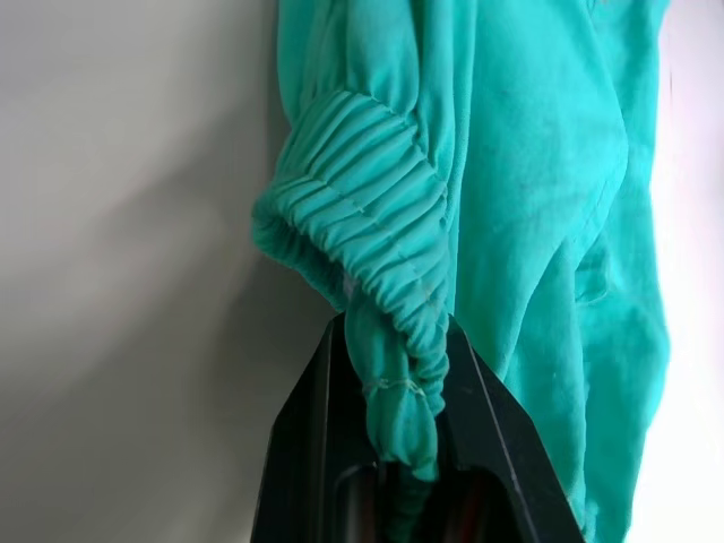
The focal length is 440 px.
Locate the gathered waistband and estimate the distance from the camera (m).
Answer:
(373, 226), 0.064 m

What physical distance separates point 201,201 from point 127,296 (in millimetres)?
23

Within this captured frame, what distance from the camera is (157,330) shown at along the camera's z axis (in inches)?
3.31

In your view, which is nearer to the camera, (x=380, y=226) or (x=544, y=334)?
(x=380, y=226)

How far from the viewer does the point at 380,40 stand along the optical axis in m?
0.072

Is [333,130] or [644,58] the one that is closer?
[333,130]

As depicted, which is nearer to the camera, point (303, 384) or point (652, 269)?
point (303, 384)

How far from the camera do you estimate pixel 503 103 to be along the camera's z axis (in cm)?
10.0

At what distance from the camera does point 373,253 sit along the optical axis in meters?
0.062

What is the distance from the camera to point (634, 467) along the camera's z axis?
148 millimetres

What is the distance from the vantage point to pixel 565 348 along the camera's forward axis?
119 mm

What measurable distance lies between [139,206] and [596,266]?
0.444 ft

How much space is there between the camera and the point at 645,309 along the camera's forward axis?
0.159 meters

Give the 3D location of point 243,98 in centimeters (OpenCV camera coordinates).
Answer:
(-2.5, -3.7, 9.5)

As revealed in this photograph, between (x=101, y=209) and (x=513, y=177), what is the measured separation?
85mm

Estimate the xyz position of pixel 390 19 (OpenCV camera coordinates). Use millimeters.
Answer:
(5, -42, 74)

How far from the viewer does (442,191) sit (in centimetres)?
7.1
